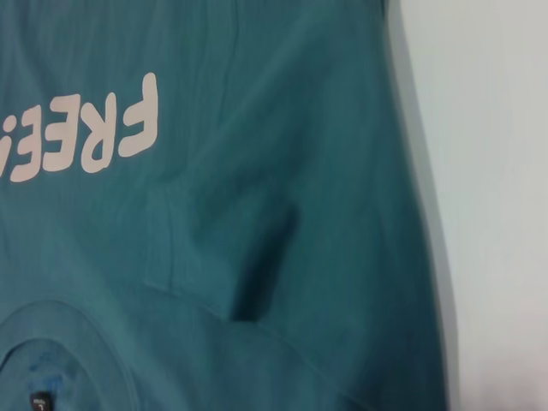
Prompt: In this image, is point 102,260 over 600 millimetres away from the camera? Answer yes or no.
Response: no

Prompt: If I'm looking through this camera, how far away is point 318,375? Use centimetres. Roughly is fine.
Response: 22 centimetres

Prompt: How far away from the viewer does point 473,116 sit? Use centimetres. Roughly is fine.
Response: 20 centimetres

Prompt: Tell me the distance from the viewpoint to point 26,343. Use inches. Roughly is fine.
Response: 13 inches

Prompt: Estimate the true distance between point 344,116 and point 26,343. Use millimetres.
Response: 260 millimetres

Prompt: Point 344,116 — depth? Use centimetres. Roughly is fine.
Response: 23 centimetres

